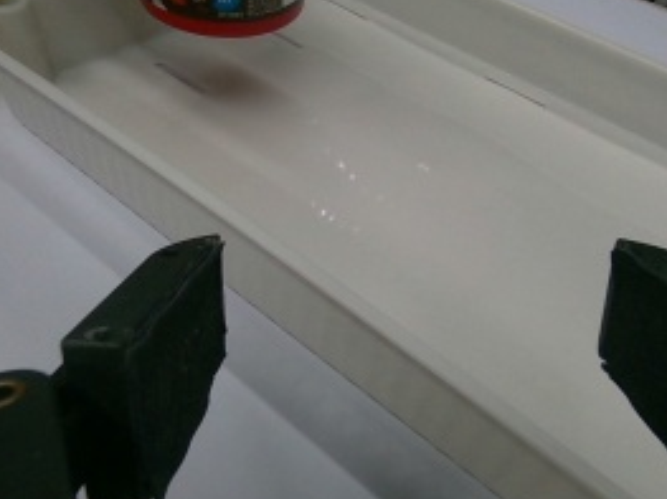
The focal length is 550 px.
The real-world distance between the tray floor located at (483, 191) and the spot at (128, 464) is approximately 187 mm.
Between the spot at (640, 122) and the spot at (303, 208), the one that lies farther from the camera is the spot at (640, 122).
Looking through the camera, the spot at (594, 163) is about 249 mm away.
The distance from the camera to the spot at (16, 259) is 184 mm.
The z-distance from the camera to the tray floor located at (483, 191) is 227 mm.
